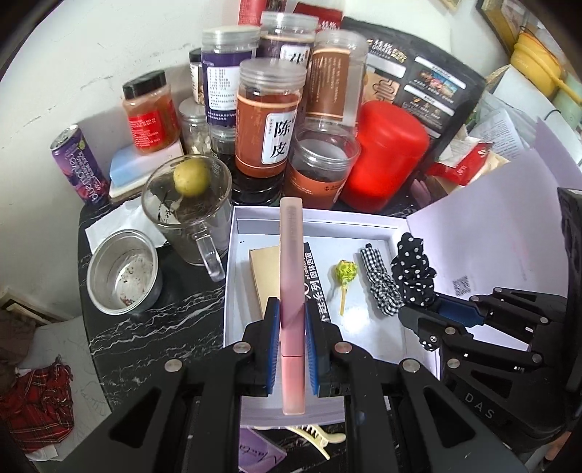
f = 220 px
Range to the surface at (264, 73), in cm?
~14.0cm.
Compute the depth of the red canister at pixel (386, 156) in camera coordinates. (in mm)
~237mm.
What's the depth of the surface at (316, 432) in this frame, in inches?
~6.8in.
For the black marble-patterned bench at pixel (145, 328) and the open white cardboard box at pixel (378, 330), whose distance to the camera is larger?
The open white cardboard box.
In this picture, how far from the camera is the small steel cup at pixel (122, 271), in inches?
~9.0in.
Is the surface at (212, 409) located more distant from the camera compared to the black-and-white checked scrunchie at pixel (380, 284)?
No.
